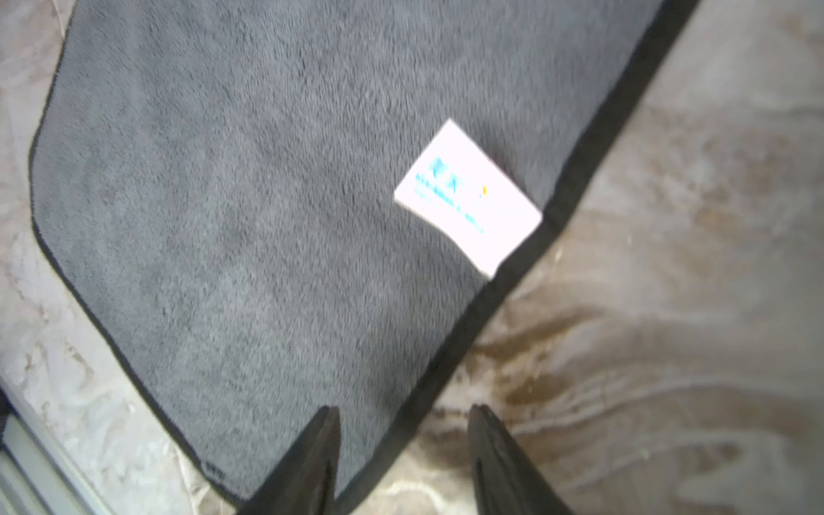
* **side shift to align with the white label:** 0.9 inches to the right
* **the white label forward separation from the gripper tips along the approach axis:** 1.5 inches
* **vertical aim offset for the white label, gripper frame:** 2.3 inches up
